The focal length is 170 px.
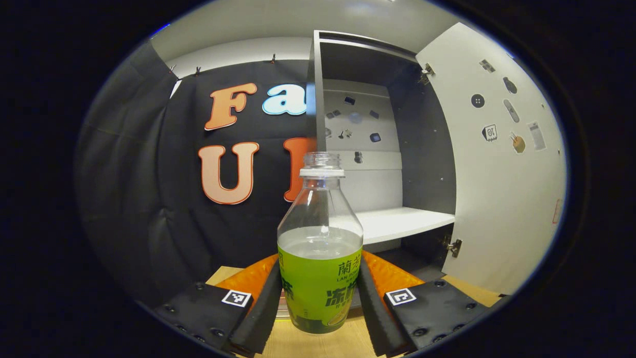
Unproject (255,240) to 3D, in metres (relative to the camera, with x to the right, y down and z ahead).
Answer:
(-0.289, 0.323, 0.671)

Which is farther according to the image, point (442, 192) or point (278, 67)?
point (278, 67)

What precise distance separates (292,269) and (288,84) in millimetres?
889

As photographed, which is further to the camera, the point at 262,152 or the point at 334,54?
the point at 262,152

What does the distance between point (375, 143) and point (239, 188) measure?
589mm

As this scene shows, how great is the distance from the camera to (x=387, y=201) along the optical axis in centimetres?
54.8

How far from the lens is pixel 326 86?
0.57 metres

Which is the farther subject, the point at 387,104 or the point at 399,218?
the point at 387,104

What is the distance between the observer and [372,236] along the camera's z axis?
25.6 centimetres

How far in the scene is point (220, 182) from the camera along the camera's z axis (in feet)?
2.13

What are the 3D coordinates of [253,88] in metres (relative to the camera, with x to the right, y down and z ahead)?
(-0.338, -0.531, 0.687)

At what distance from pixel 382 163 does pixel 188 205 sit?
91.7 centimetres

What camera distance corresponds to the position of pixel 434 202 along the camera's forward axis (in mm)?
395

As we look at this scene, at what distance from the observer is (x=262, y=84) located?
696mm

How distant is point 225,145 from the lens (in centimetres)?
65.4

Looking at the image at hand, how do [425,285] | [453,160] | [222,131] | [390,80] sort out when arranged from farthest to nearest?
[222,131], [390,80], [453,160], [425,285]

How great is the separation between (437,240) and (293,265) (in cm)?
47.7

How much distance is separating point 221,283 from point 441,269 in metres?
0.54

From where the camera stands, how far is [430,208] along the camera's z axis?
0.41 meters

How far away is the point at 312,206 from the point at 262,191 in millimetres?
608

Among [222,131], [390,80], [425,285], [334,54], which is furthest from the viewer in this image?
[222,131]

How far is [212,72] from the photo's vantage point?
0.66 m

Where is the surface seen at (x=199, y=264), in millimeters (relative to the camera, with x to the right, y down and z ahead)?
(-657, 539, 612)
